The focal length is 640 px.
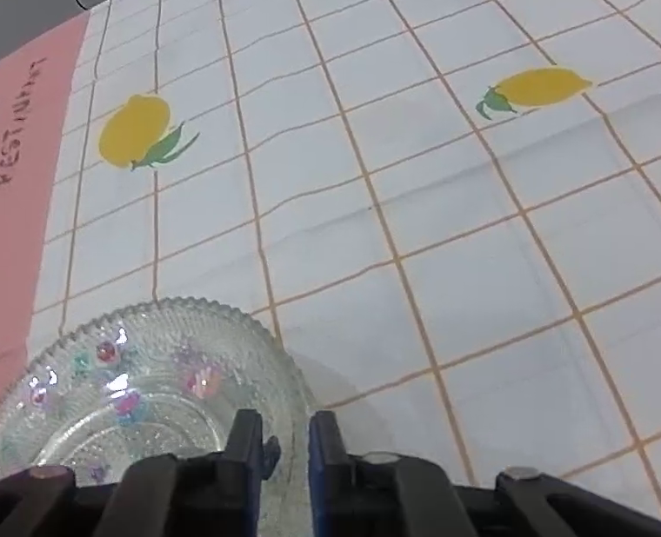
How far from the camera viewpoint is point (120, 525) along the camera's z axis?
2.84 inches

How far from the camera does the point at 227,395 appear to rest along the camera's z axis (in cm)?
16.4

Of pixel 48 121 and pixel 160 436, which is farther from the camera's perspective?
pixel 48 121

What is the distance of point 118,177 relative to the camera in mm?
325

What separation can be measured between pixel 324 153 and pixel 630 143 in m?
0.13

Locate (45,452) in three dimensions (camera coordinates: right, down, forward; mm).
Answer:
(-83, 55, 175)

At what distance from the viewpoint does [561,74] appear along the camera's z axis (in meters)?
0.26

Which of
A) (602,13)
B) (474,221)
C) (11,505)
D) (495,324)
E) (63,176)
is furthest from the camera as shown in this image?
(63,176)

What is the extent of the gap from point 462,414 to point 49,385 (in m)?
0.12

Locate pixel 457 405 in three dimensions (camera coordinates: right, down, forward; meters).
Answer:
(0.038, 0.041, 0.191)

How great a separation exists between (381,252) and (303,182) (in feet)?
0.18

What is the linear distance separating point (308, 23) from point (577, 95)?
168mm

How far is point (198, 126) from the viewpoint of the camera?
326 mm

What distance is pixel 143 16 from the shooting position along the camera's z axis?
0.44 metres

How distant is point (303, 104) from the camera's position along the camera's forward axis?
1.006 feet

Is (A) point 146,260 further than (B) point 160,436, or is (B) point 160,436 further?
(A) point 146,260

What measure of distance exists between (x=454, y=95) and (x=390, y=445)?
15.9 centimetres

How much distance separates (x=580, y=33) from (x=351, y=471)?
252 mm

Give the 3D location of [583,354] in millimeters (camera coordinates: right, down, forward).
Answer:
(77, 26, 187)

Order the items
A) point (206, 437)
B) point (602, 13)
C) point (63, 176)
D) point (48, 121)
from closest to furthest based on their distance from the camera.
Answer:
point (206, 437)
point (602, 13)
point (63, 176)
point (48, 121)

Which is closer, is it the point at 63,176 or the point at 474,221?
the point at 474,221

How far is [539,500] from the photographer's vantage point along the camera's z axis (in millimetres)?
81

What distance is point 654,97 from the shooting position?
0.777 feet
